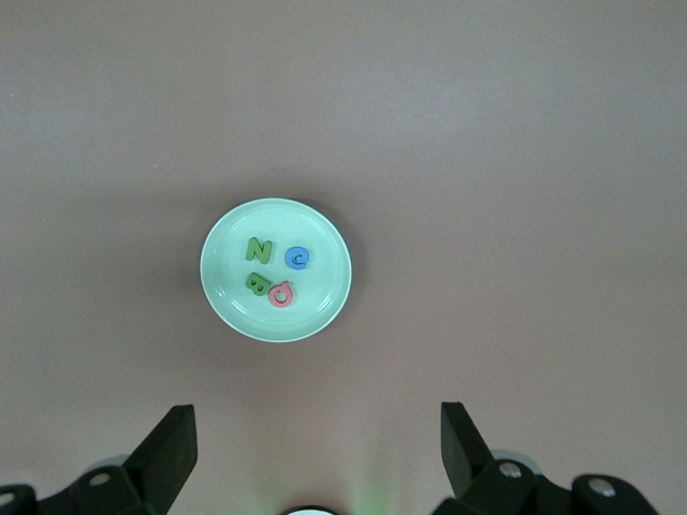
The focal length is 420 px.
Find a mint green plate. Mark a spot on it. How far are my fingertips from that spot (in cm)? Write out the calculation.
Where the fingertips would meet: pixel (318, 410), depth ≈ 16.4 cm
Mint green plate: pixel (290, 224), depth ≈ 54.9 cm
Ahead = object depth − fingertip depth = 54.9 − 16.4 = 38.5 cm
Right of the fingertips ≈ -6.2 cm
Down from the fingertips ≈ -10.5 cm
Distance = √(ahead² + right² + down²) = √(38.5² + (-6.2)² + (-10.5)²) = 40.4 cm
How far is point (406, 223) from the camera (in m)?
0.552
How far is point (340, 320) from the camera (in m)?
0.588
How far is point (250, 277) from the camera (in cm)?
56.4
